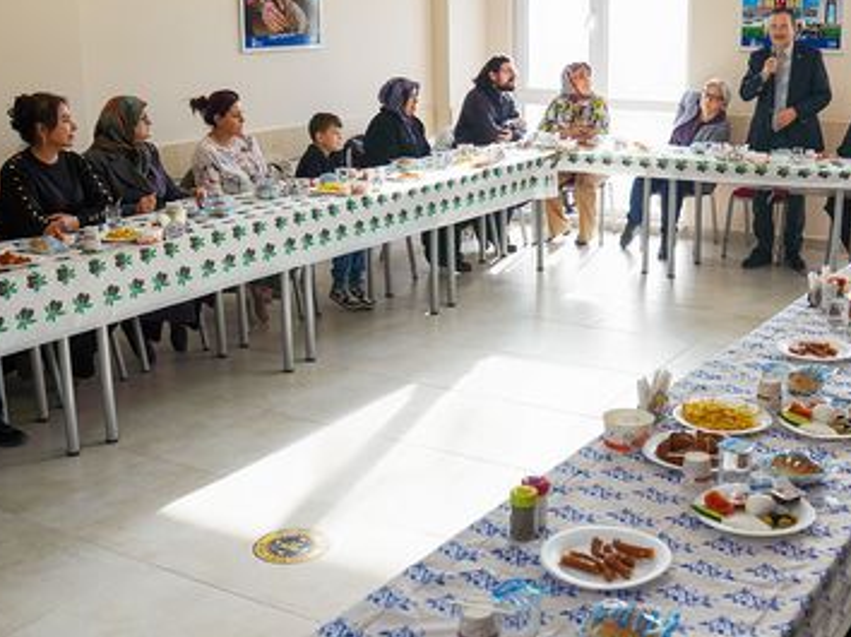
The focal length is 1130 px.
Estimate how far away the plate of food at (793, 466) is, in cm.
238.5
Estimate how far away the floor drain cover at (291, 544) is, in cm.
358.8
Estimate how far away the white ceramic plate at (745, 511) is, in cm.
216.4
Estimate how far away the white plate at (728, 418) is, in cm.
267.5
